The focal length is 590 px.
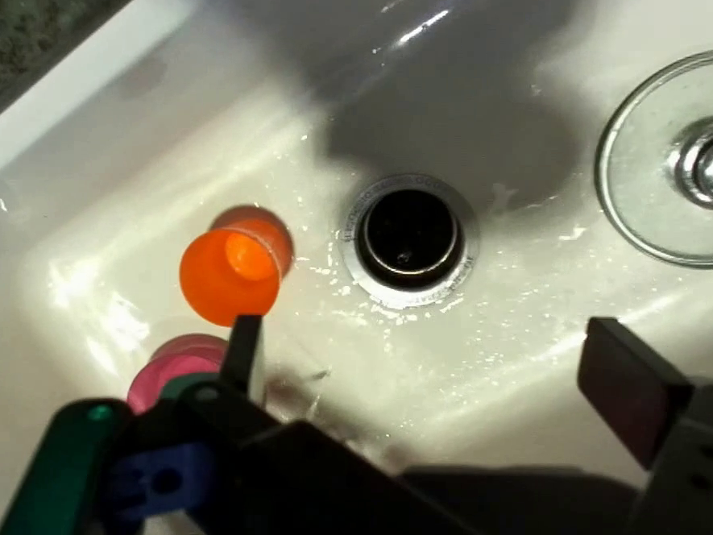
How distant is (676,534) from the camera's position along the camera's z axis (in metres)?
0.07

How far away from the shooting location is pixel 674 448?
97 mm

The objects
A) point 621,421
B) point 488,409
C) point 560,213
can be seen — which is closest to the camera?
point 621,421

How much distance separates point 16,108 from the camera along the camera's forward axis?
11.70 inches

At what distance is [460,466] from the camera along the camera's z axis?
1.661ft

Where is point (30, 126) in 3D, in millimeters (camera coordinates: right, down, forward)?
(-175, -75, 306)

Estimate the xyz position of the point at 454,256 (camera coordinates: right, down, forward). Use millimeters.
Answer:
(81, -9, 502)

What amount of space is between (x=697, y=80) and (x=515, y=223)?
156mm

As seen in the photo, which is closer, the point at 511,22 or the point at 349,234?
the point at 511,22

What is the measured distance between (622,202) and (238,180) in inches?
11.97

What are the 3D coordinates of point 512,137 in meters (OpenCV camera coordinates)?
(0.120, -0.100, 0.470)

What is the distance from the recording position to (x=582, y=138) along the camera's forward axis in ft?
1.52

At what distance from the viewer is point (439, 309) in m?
0.51

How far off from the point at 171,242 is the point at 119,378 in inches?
5.86

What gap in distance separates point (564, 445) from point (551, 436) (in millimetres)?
14

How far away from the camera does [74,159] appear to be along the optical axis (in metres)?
0.50

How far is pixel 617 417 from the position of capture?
148 millimetres

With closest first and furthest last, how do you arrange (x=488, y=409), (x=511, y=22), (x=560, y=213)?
(x=511, y=22) < (x=560, y=213) < (x=488, y=409)

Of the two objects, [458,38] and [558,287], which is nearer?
[458,38]

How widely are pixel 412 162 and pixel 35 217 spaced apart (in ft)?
1.10

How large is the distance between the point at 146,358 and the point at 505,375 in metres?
0.33

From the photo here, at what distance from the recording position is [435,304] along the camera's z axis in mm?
512

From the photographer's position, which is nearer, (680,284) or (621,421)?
(621,421)
